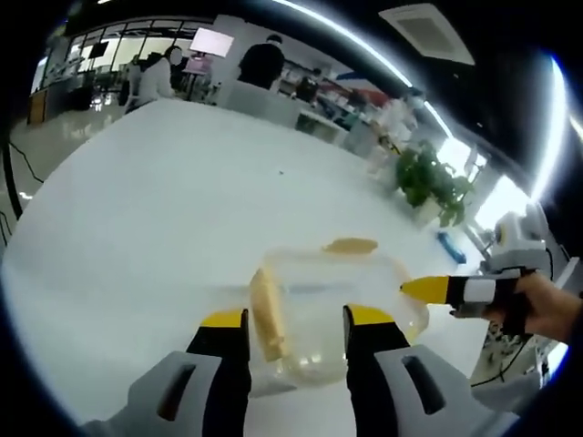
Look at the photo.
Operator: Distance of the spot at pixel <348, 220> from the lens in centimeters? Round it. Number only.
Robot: 40
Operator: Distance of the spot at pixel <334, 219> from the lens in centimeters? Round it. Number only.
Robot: 37
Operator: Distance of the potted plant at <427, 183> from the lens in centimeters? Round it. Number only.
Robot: 56
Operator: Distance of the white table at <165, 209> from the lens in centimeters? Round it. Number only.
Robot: 21
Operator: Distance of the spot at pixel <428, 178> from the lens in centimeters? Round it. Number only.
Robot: 55
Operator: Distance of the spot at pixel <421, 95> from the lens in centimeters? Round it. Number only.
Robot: 110
